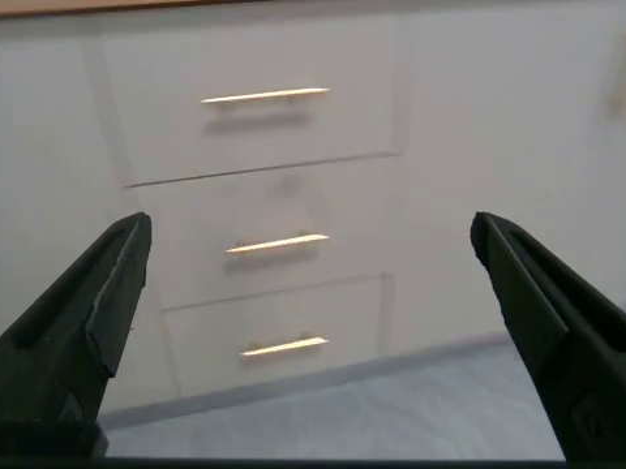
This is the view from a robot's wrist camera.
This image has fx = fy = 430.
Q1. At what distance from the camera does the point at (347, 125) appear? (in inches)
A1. 24.5 in.

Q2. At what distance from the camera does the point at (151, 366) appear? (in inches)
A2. 29.3 in.

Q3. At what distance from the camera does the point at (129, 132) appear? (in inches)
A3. 21.2 in.

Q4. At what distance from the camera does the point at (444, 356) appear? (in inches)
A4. 38.7 in.

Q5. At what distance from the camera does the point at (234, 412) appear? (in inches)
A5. 34.2 in.

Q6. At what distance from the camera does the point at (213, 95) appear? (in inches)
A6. 21.6 in.

